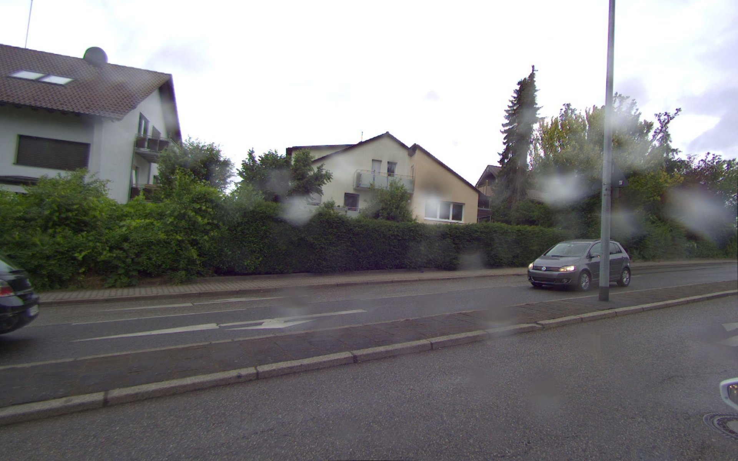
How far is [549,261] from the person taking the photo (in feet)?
40.3

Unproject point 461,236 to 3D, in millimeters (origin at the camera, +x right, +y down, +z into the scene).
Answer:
(4439, 139, 18801)

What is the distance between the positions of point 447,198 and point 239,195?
18.9 meters

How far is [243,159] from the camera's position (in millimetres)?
25092

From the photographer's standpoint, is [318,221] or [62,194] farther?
[318,221]

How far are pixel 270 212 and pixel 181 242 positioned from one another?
10.5 feet

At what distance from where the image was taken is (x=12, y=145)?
17.6 metres

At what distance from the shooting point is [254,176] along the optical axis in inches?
938

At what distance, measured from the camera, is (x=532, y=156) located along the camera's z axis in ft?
95.1

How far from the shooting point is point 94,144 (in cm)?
1802

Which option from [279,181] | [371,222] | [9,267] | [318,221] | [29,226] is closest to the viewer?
[9,267]

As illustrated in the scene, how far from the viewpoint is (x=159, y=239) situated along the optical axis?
12015 mm

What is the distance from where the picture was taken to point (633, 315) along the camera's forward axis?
740 centimetres

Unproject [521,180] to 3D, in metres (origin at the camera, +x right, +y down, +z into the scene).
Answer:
(11.97, -4.07, 30.34)

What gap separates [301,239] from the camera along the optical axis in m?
14.5

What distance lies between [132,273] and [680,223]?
138 feet

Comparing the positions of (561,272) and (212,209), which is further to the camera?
(212,209)

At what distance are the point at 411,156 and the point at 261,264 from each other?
18698 mm

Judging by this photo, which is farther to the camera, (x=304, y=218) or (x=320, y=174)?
(x=320, y=174)

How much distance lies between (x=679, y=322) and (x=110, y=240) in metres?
14.3

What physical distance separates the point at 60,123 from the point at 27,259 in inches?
684

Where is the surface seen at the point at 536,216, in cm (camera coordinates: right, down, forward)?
(1176, -117, 2700)

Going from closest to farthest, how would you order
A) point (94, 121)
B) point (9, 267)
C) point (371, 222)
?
point (9, 267) < point (371, 222) < point (94, 121)
